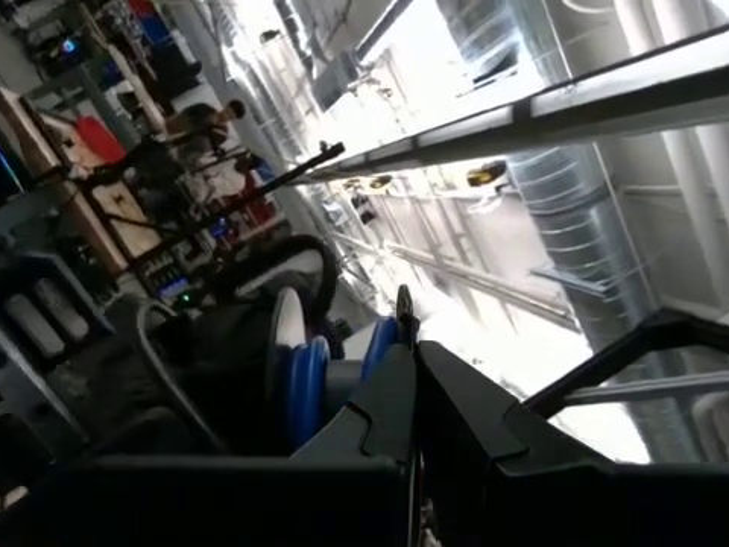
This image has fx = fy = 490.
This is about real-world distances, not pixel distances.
- Straight-line distance, point x=725, y=49 to point x=659, y=67?
- 0.20m
- Measure the straight-line distance from point x=665, y=263 to point x=623, y=218.
- 0.34m
- how far away is point x=665, y=263 from the camera in this shot
- 2.71m
- Tell me the distance from the viewpoint to point x=214, y=50.
- 5.37m
